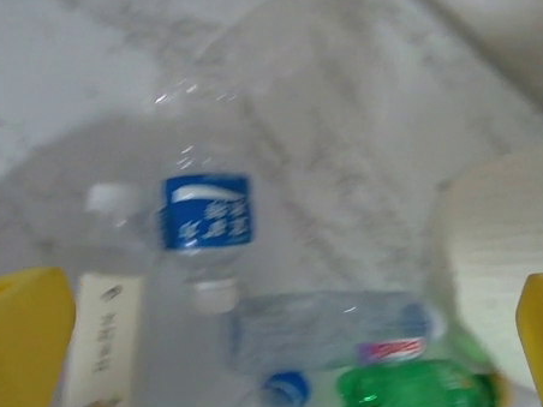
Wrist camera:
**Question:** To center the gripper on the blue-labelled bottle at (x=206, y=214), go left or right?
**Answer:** Left

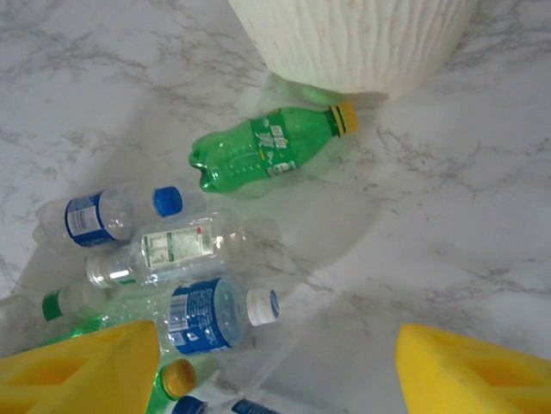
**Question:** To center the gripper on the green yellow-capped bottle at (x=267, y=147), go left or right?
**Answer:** Left

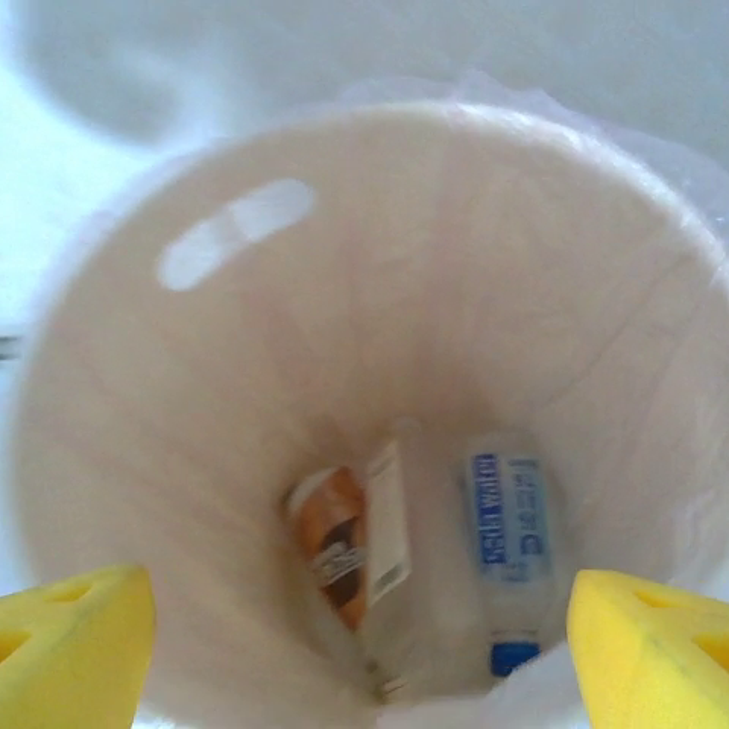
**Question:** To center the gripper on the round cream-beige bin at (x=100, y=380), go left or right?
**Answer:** Left

